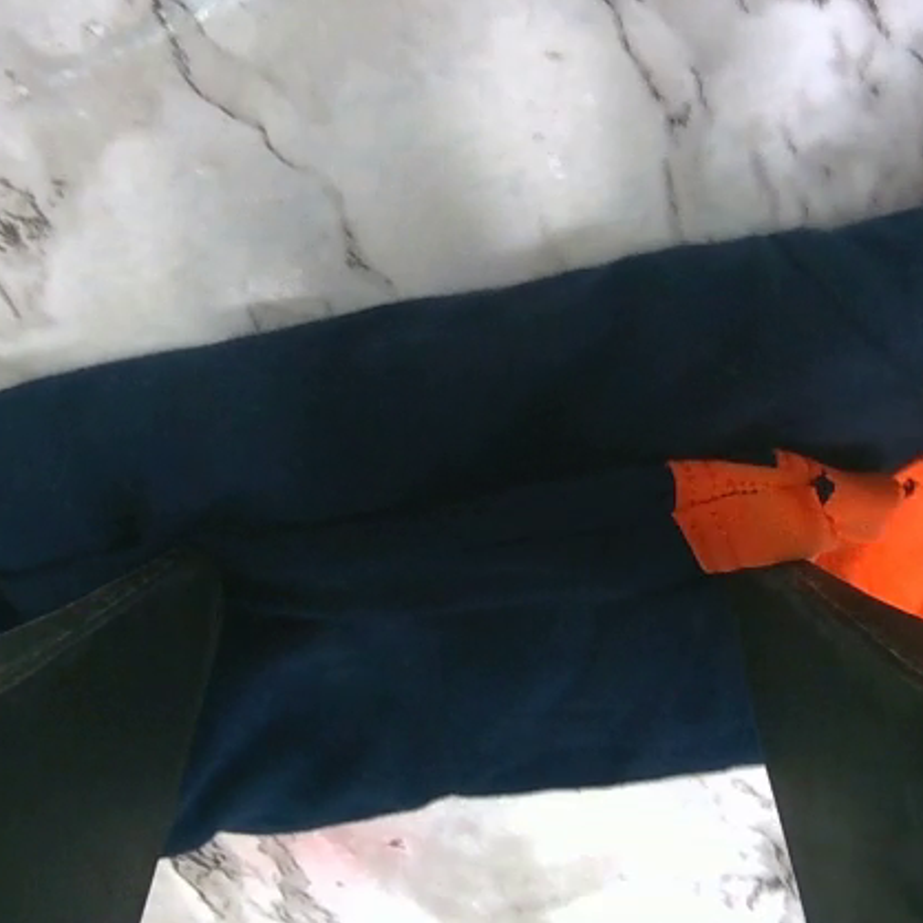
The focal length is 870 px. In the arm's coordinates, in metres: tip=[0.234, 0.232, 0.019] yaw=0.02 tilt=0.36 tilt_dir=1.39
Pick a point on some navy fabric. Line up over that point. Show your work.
Navy fabric: pixel (391, 469)
Spot straight below the gripper: (467, 556)
Offset right in the picture ≈ -0.012 m
Offset up in the picture ≈ 0.022 m
Picture right, in the arm's axes = (cos(yaw), sin(yaw)) = (cos(0.02), sin(0.02)) = (1.000, 0.020)
Picture up, in the arm's axes = (-sin(yaw), cos(yaw)) = (-0.020, 1.000)
Move = offset right × picture right + offset up × picture up = -0.012 × (1.000, 0.020) + 0.022 × (-0.020, 1.000) = (-0.012, 0.022) m
Goal = tip + move = (0.234, 0.232) + (-0.012, 0.022) = (0.222, 0.254) m
Distance to move = √((-0.012)² + 0.022²) = 0.025 m
Lined up to begin with (within 0.02 m)? 0.025 ≥ 0.02, so no
